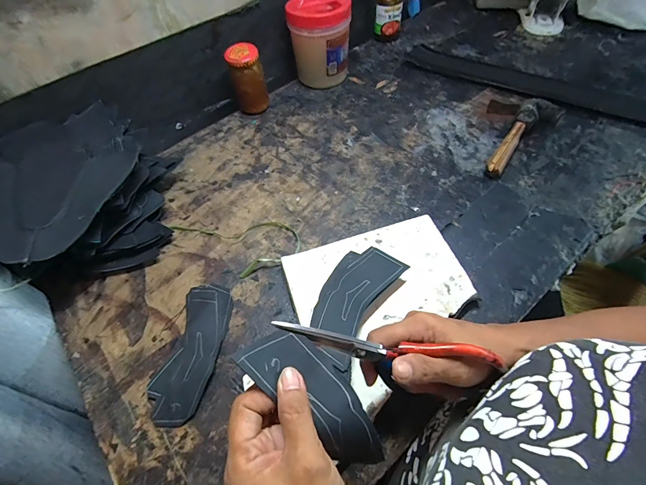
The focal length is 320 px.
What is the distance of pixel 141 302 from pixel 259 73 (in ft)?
1.466

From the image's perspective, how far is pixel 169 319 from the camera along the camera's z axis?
0.433 m

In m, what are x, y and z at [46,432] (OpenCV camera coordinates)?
(-0.367, 0.252, 0.431)

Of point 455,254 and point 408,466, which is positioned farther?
point 455,254

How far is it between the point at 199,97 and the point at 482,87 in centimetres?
56.5

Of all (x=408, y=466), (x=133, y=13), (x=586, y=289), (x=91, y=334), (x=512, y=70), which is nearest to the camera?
(x=408, y=466)

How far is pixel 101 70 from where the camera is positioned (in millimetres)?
523

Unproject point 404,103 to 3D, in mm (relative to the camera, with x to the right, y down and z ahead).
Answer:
(162, -277, 648)

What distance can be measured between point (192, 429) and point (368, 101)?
24.53 inches

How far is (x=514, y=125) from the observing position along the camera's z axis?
0.557m

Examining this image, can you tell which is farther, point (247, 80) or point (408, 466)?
point (247, 80)

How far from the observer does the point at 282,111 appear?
2.168 feet

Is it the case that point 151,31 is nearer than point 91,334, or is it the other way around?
point 91,334

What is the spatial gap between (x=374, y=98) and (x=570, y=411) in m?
0.617

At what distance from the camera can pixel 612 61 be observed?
664 millimetres

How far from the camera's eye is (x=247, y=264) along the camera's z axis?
0.472 m

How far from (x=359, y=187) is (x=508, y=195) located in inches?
9.12

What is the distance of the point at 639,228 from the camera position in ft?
3.304

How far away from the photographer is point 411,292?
40.9 cm

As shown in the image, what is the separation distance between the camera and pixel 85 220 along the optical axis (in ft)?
1.310

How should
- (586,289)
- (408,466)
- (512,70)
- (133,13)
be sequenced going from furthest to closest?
(586,289)
(512,70)
(133,13)
(408,466)

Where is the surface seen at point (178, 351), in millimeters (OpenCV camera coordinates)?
(-180, 135, 403)

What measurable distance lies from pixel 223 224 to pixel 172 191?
0.126 m
